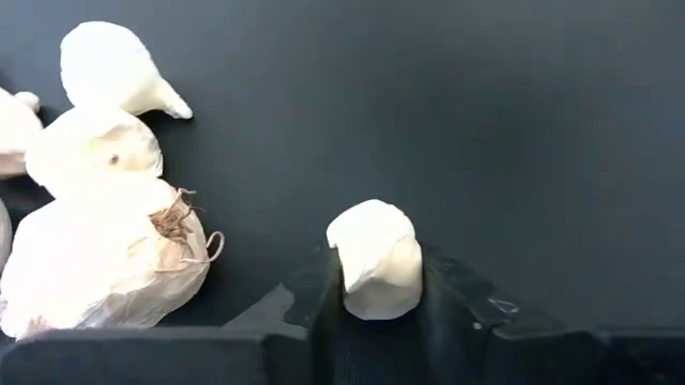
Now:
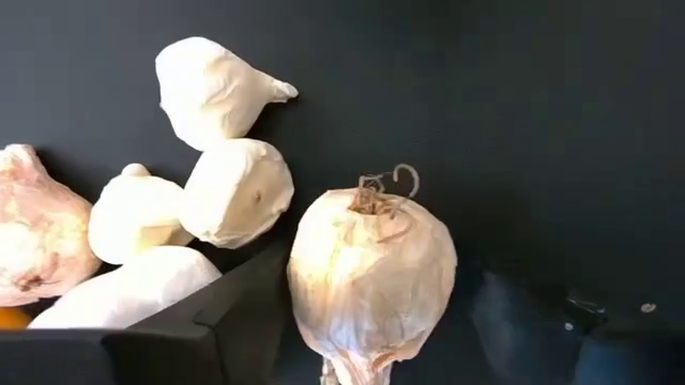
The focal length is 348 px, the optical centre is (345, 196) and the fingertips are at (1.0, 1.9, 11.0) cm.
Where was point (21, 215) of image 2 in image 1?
out of view
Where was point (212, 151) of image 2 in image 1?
[82, 109]
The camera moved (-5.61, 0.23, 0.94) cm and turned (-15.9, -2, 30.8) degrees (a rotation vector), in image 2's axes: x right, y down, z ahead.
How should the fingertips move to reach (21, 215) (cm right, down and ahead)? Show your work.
Same point in image 1: out of view, so can't triangulate
Estimated depth ~ 10.2 cm
Right of the camera = (x - centre x) * depth / focal length = (21 - 345) * 10.2 / 348 = -9.5 cm
Down from the camera = (y - centre y) * depth / focal length = (215 - 196) * 10.2 / 348 = 0.6 cm
Offset = (right, down, depth) - fingertips = (-9.5, 0.6, 10.2) - (1.0, 1.9, 11.0) = (-10.5, -1.3, -0.8) cm
Between the fingers? no
